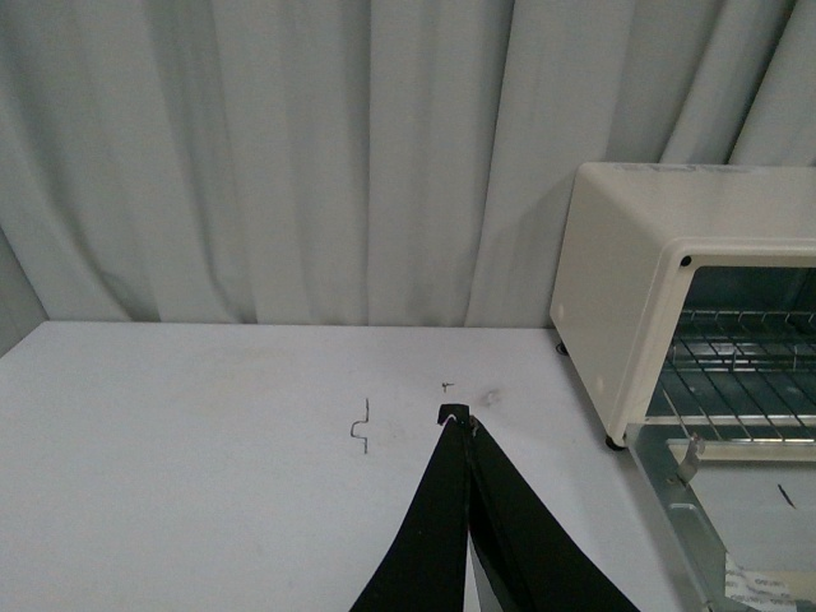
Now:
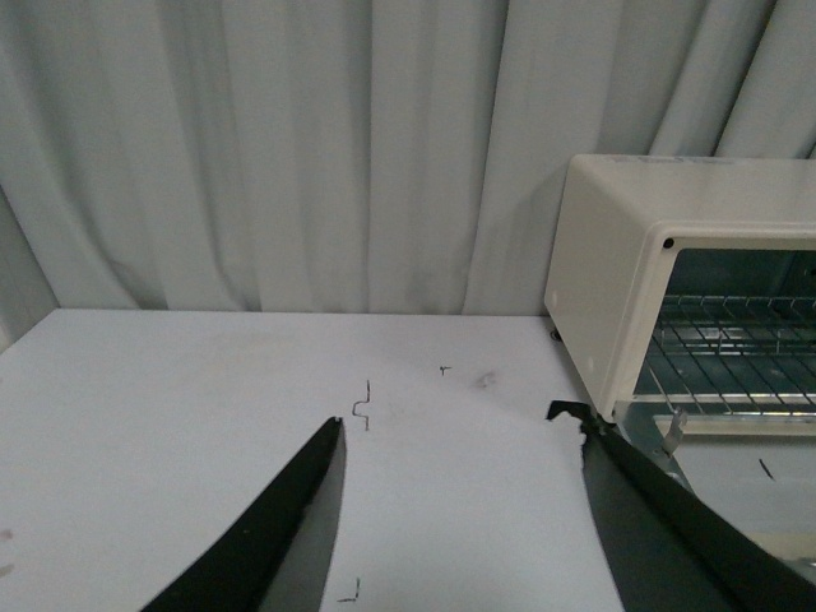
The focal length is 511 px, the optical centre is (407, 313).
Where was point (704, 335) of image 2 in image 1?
[717, 351]
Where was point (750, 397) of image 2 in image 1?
[768, 418]
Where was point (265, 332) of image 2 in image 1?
[261, 345]
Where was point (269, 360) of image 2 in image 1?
[264, 376]
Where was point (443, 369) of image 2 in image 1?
[445, 385]
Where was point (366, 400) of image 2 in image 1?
[365, 420]
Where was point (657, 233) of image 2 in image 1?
[674, 251]
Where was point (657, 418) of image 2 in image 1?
[671, 443]
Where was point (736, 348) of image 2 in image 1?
[751, 365]
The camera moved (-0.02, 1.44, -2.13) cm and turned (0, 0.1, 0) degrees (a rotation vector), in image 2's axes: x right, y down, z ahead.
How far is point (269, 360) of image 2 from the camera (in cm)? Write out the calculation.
In image 1: (264, 376)
Lens distortion: small
Without the rotation = (264, 376) rotated by (0, -0.1, 0) degrees = (263, 376)
Disparity in y = 376 − 360 = 16 px
Pixels from centre = 376 − 313 = 63 px
Depth = (focal length × move down − pixels from centre × move ahead) ÷ disparity = (511 × 1.44 − 63 × (-2.13)) ÷ 16 = (735.84 − (-134.19)) ÷ 16 = 870.03 ÷ 16 = 54.4 cm
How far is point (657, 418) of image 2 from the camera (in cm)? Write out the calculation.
In image 1: (671, 443)
Lens distortion: small
Without the rotation = (671, 443) rotated by (0, -0.1, 0) degrees = (670, 443)
Disparity in y = 443 − 418 = 25 px
Pixels from centre = 443 − 313 = 130 px
Depth = (focal length × move down − pixels from centre × move ahead) ÷ disparity = (511 × 1.44 − 130 × (-2.13)) ÷ 25 = (735.84 − (-276.9)) ÷ 25 = 1012.74 ÷ 25 = 40.5 cm
